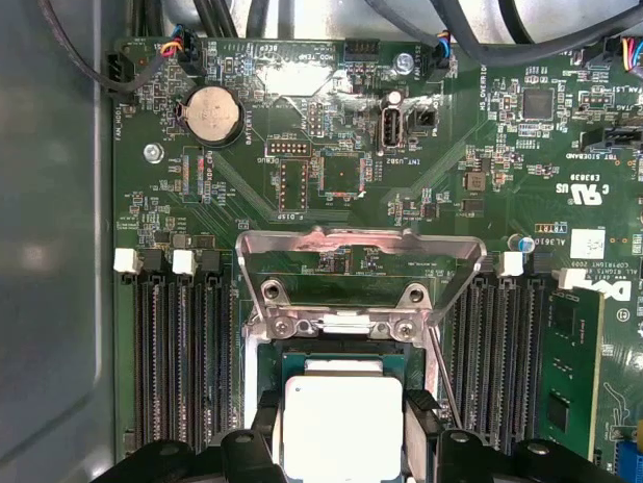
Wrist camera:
Looking at this photo, what's the depth of the board seen at (300, 128)?
Answer: About 159 mm.
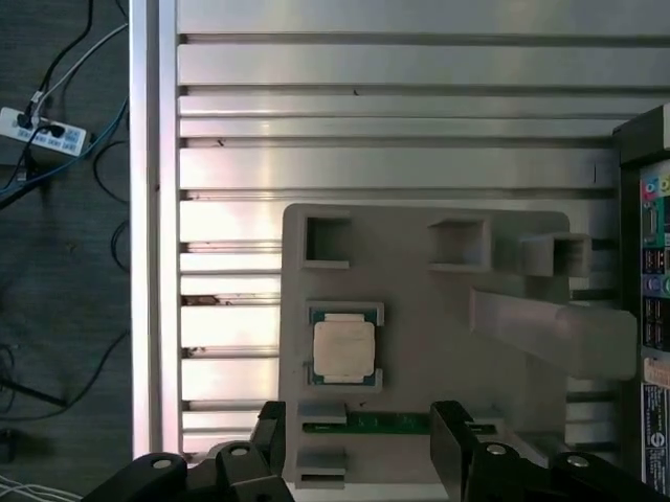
Looking at this photo, what's the depth of the cpu seen at (342, 348)?
Answer: About 291 mm.
